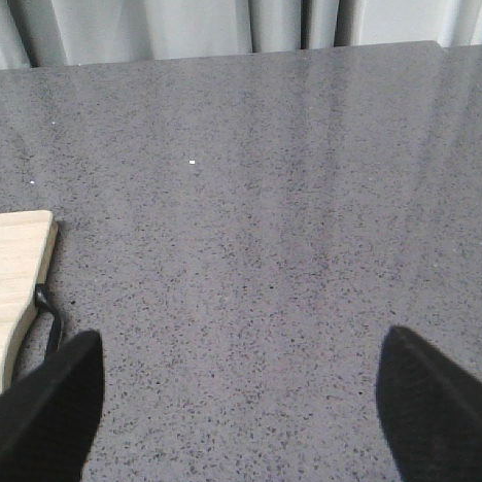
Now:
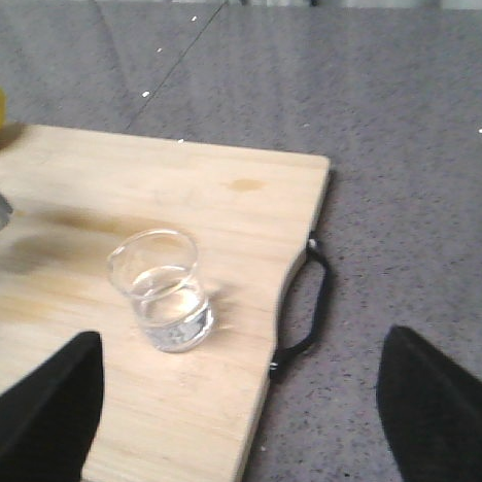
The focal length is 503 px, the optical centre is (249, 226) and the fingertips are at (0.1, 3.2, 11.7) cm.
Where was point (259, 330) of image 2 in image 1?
out of view
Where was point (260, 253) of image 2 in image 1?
out of view
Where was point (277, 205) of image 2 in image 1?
out of view
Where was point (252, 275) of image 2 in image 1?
out of view
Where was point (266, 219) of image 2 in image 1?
out of view
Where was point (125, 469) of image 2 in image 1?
out of view
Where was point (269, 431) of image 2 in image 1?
out of view
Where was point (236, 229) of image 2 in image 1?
out of view
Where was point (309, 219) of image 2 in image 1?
[33, 274]
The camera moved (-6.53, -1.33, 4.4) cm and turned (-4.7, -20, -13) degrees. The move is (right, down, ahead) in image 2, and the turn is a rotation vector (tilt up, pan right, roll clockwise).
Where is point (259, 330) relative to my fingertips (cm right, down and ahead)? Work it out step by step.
Same point in image 1: out of view, so can't triangulate
Estimated depth: about 30.3 cm
Right of the camera = (x - centre x) * depth / focal length = (259 - 249) * 30.3 / 503 = 0.6 cm
Down from the camera = (y - centre y) * depth / focal length = (330 - 226) * 30.3 / 503 = 6.3 cm
From the fingertips = (right, down, depth) - fingertips = (0.6, 6.3, 30.3) - (0.1, 3.2, 11.7) = (0.5, 3.1, 18.6) cm
Would closing now pinch that exact spot? no
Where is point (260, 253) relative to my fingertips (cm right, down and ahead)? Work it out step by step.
Same point in image 1: out of view, so can't triangulate
Estimated depth: about 34.4 cm
Right of the camera = (x - centre x) * depth / focal length = (260 - 249) * 34.4 / 503 = 0.8 cm
Down from the camera = (y - centre y) * depth / focal length = (253 - 226) * 34.4 / 503 = 1.8 cm
From the fingertips = (right, down, depth) - fingertips = (0.8, 1.8, 34.4) - (0.1, 3.2, 11.7) = (0.7, -1.4, 22.7) cm
Would closing now pinch that exact spot? no
